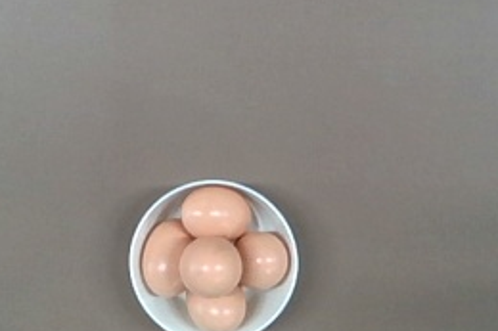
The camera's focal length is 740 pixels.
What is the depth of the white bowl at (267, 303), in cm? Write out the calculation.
Actual size ~ 12.2 cm
Opposite edges: (129, 263), (297, 263)
Apparent size = 297 - 129 = 168 px
Distance from the camera = focal length * actual size / apparent size = 740 * 12.2 / 168 = 53.7 cm
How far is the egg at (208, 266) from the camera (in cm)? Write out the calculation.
Actual size ~ 4.2 cm
Opposite edges: (181, 266), (242, 266)
Apparent size = 242 - 181 = 61 px
Distance from the camera = focal length * actual size / apparent size = 740 * 4.2 / 61 = 51.0 cm
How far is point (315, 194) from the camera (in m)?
0.565
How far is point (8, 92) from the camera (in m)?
0.565
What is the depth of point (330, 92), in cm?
55.9
